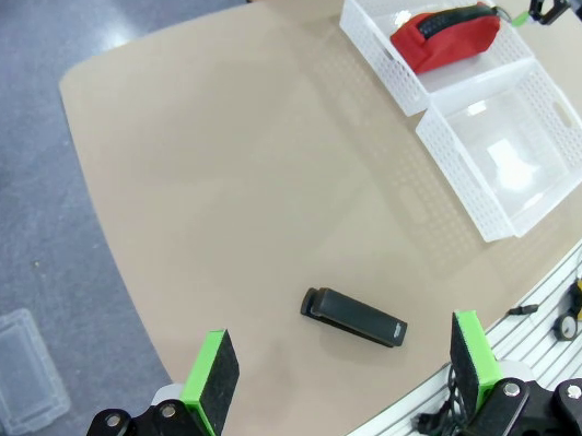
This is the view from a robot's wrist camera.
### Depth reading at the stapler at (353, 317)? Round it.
Estimated at 41 centimeters.

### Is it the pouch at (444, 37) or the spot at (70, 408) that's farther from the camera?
Probably the spot at (70, 408).

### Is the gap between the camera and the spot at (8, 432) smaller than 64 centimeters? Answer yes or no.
no

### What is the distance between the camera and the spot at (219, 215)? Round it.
About 46 centimeters from the camera.

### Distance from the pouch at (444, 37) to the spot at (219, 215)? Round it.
Best guess: 41 centimeters.

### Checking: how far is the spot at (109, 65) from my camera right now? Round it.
Estimated at 50 centimeters.

